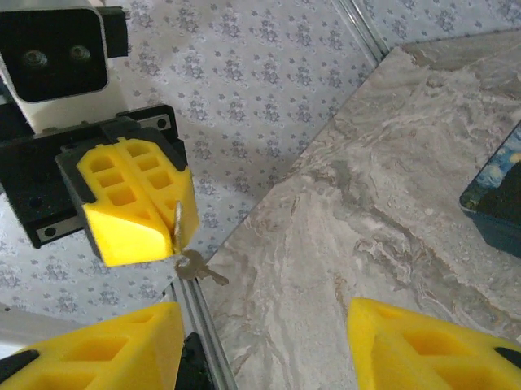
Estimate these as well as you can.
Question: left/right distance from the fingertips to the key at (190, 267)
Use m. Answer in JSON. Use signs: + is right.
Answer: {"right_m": -0.033}

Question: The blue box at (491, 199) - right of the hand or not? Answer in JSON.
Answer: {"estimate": true}

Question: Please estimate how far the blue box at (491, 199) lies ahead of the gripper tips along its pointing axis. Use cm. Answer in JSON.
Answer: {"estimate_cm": 19.4}

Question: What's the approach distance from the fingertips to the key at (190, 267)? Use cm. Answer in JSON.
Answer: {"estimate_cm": 4.6}

